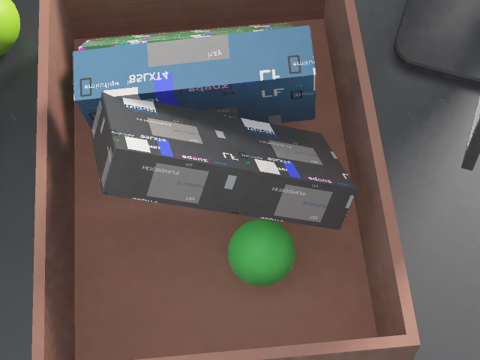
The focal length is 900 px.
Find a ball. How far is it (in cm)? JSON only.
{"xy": [262, 253], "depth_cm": 71.0}
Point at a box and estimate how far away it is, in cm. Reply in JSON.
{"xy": [218, 163], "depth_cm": 62.9}
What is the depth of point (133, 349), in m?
0.728
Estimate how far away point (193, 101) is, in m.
0.692
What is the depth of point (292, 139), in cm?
70.5
